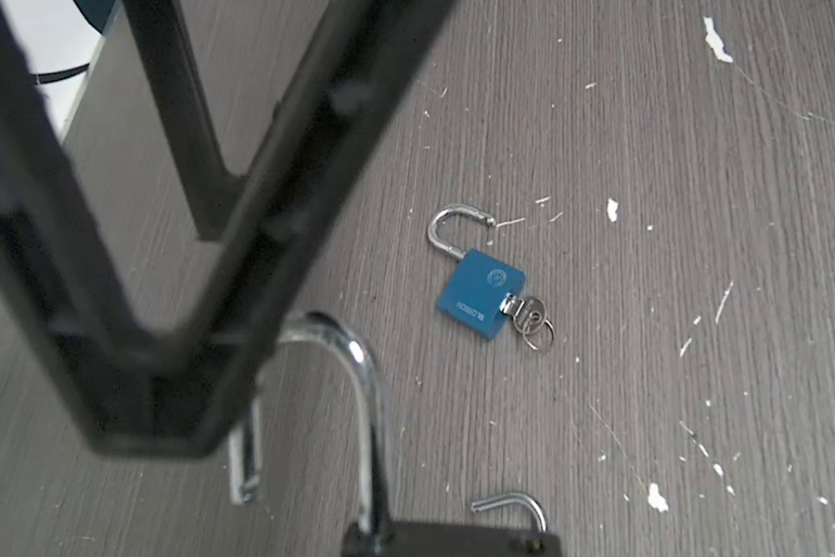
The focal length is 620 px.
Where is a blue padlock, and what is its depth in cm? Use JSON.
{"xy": [483, 296], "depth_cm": 32.8}
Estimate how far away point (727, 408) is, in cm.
27.7
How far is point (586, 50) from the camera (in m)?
0.388
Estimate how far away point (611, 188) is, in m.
0.343
